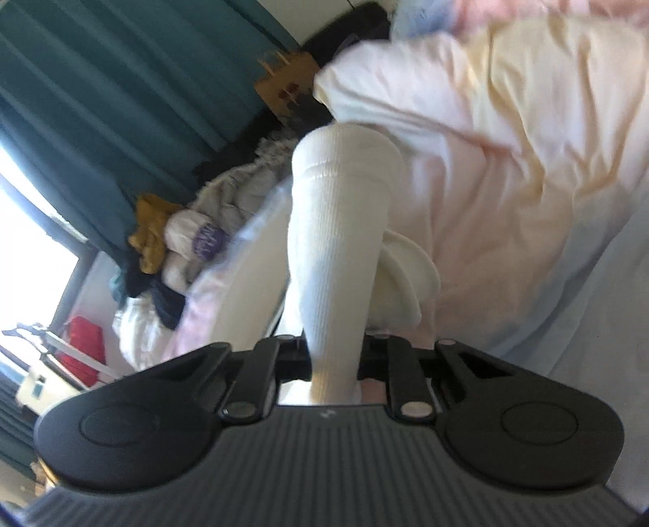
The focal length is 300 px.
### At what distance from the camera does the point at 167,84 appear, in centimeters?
about 117.7 centimeters

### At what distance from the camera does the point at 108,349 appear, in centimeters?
about 115.9 centimeters

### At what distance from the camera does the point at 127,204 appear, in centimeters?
about 111.7 centimeters

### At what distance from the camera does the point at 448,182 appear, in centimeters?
about 23.6 centimeters

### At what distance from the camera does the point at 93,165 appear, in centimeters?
about 101.0 centimeters

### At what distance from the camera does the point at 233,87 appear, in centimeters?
about 139.2 centimeters

